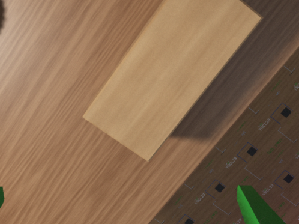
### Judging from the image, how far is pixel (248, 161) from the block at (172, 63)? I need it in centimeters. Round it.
115 centimeters

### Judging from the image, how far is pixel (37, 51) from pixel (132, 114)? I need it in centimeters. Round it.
11 centimeters

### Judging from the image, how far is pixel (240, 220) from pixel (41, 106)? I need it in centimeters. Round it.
123 centimeters

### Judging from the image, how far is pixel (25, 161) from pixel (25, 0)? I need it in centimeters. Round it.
14 centimeters

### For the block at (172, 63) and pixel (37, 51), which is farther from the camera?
pixel (37, 51)

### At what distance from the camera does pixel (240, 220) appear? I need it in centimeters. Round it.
140 centimeters

